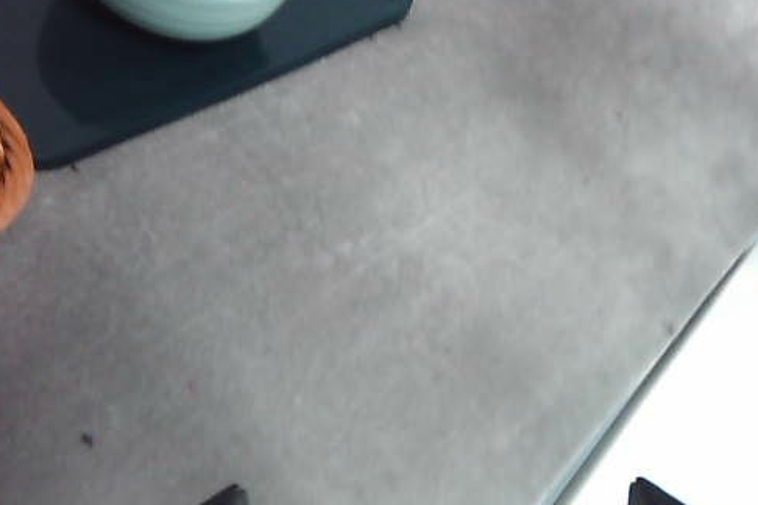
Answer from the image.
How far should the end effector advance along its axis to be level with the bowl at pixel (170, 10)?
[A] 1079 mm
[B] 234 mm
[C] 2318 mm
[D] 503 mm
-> B
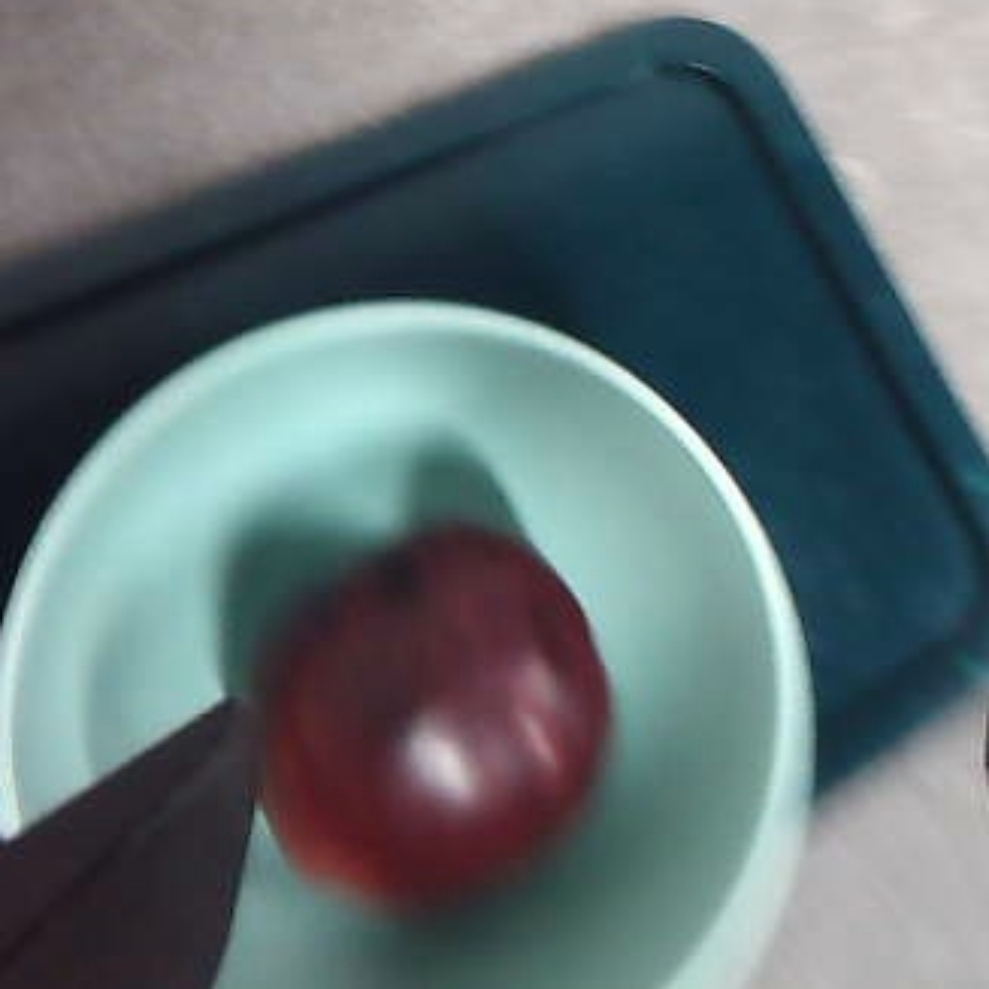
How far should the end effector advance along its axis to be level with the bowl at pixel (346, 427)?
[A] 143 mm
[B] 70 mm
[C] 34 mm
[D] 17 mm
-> A
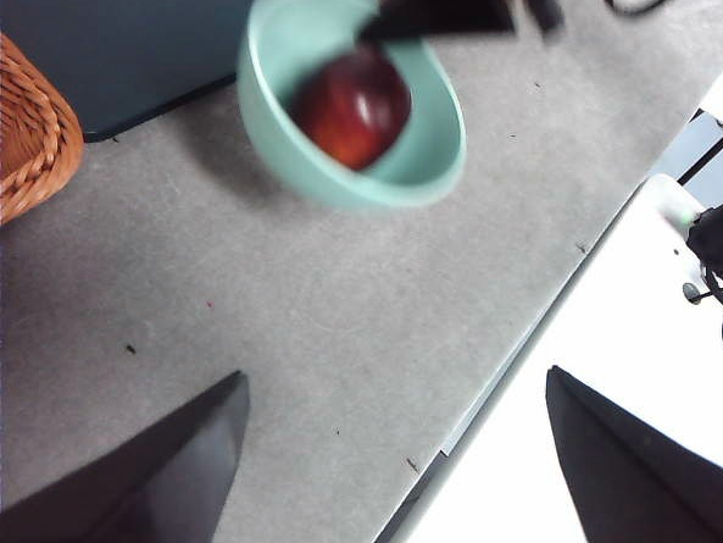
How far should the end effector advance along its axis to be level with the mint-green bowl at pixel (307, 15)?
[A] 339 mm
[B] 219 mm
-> B
